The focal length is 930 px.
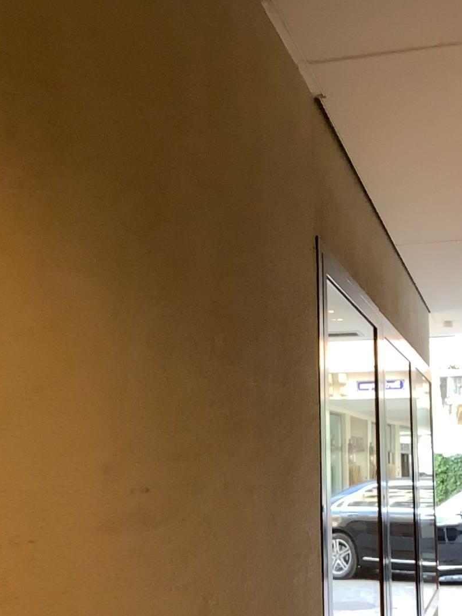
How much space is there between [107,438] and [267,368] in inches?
35.0

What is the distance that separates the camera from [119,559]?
134 cm

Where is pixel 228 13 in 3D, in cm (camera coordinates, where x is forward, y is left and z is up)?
(203, 0, 63)

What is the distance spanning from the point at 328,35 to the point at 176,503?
1384 mm

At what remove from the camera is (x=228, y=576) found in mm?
1804

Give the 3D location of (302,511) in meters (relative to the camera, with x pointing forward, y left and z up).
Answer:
(2.39, -0.18, -0.53)

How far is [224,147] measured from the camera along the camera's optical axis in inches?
76.4

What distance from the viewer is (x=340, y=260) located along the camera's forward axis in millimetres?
3295

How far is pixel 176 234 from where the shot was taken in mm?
1645

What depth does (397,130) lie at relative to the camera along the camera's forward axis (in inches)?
121

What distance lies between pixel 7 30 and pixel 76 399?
465 mm

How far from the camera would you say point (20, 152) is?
116 cm

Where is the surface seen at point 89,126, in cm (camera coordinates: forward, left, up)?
(135, 20, 25)

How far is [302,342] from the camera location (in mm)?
2483

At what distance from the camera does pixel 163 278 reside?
1577 millimetres
